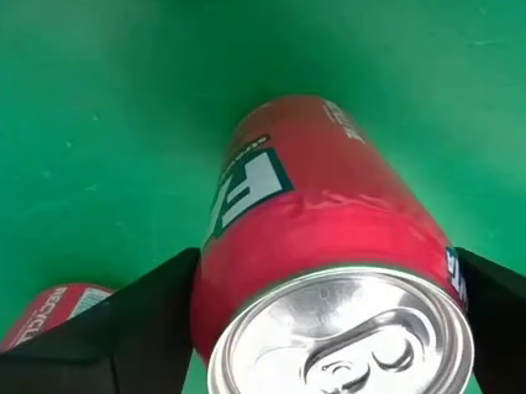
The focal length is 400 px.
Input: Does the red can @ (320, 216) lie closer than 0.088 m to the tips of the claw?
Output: yes
